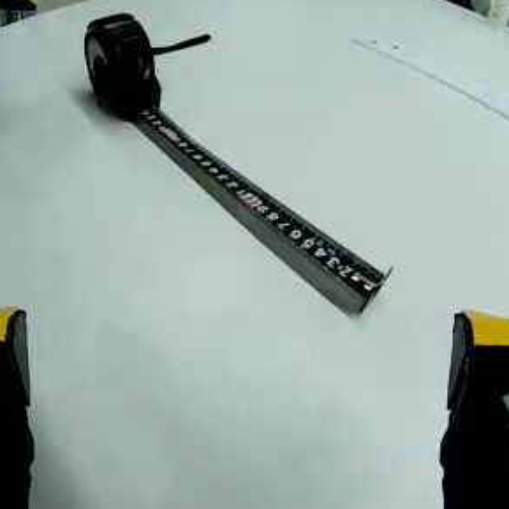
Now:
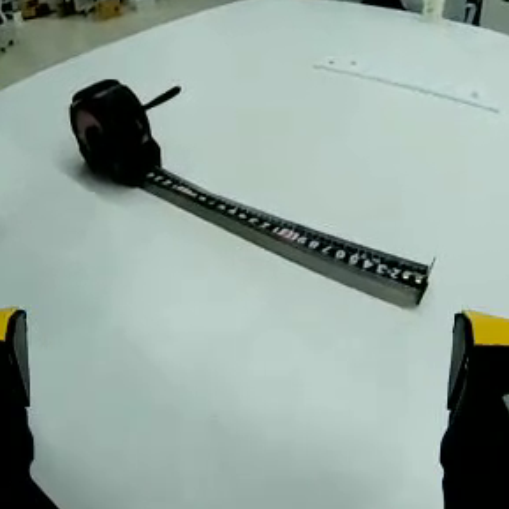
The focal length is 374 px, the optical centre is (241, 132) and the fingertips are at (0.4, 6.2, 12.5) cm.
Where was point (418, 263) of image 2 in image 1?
[374, 267]
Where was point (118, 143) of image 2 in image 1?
[118, 76]
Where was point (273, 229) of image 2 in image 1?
[239, 191]
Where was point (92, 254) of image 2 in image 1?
[68, 178]
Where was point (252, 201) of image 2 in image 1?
[231, 159]
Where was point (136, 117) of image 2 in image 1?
[139, 54]
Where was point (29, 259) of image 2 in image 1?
[9, 168]
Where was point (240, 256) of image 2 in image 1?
[202, 212]
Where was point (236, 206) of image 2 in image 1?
[213, 159]
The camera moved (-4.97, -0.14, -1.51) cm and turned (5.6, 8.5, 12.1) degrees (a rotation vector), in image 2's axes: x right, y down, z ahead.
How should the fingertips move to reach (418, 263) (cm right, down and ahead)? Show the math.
In image 1: (374, 267)
Lens distortion: too large to triangulate
Depth ≈ 21.4 cm
Right of the camera ≈ 11.6 cm
Down from the camera ≈ 8.5 cm
Offset = (right, down, depth) − fingertips = (11.6, 8.5, 21.4) − (0.4, 6.2, 12.5) = (11.2, 2.3, 8.9) cm
Would the fingertips close on that exact spot? no
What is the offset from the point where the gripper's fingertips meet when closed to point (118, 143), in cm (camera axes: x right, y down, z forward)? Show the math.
In image 1: (118, 76)
Lens distortion: small
Without the rotation = (118, 76) rotated by (-5.6, -8.5, -12.1) degrees = (48, 145)
Disparity in x = 48 − 118 = -70 px
Pixels from centre = 48 − 241 = -193 px
Depth = (focal length × move right − pixels from centre × move ahead) ÷ disparity = (374 × (-4.97) − (-193) × (-1.51)) ÷ (-70) = (-1858.78 − 291.43) ÷ (-70) = -2150.21 ÷ (-70) = 30.7 cm
Right of the camera ≈ -10.5 cm
Down from the camera ≈ 0.9 cm
Offset = (right, down, depth) − fingertips = (-10.5, 0.9, 30.7) − (0.4, 6.2, 12.5) = (-10.9, -5.3, 18.2) cm
Would the fingertips close on that exact spot? no
